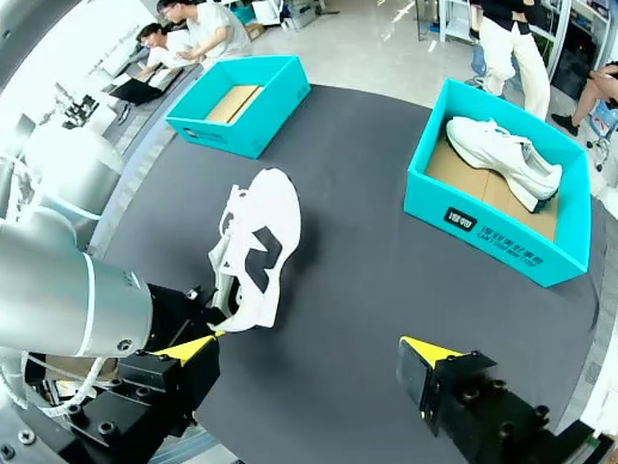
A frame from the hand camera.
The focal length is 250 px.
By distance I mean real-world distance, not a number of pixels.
1. What is the Euclidean distance between the spot at pixel (120, 346) and the spot at pixel (167, 316)? A rough figure will do.
around 7 cm
2. Depth ordering question: the spot at pixel (167, 316) in front of the spot at pixel (173, 446) relative to the camera?
yep
3. Does the spot at pixel (475, 240) sit beyond the 80 cm mark from the camera?
nope
4. How far does the spot at pixel (416, 431) sit from the spot at pixel (173, 446)? A rough figure will do.
around 75 cm
5. Is the distance from the camera to the spot at pixel (120, 346) smaller than the distance from the camera to the spot at pixel (383, 239)?
yep
6. What's farther from the viewpoint: the spot at pixel (416, 431) or the spot at pixel (126, 175)?
the spot at pixel (126, 175)
7. In three-dimensional space, how far apart are the spot at pixel (475, 240) and the spot at pixel (383, 239)? A rough figure will do.
around 18 cm
